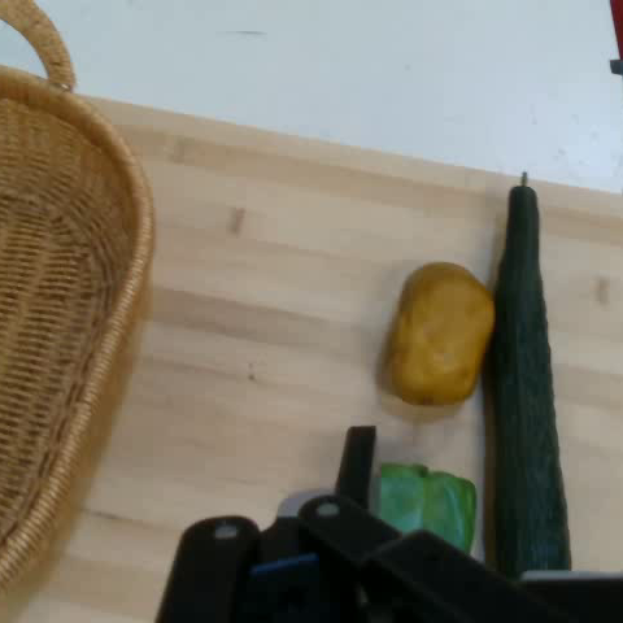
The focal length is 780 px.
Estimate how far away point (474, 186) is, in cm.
54.2
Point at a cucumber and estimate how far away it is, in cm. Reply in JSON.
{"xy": [527, 390], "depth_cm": 43.9}
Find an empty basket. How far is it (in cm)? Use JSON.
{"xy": [51, 325], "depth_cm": 47.1}
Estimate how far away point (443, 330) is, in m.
0.44
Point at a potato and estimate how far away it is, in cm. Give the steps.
Position in the image: (438, 335)
Edges: (418, 405), (460, 266)
Span in pixels = √((460 − 418)² + (405 − 266)²) = 145 px
True span ≈ 8.8 cm
Distance = focal length × true span ÷ span in pixels = 780 × 8.8 ÷ 145 = 47.3 cm
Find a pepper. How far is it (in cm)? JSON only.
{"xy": [430, 502], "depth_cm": 37.7}
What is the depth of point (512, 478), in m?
0.42
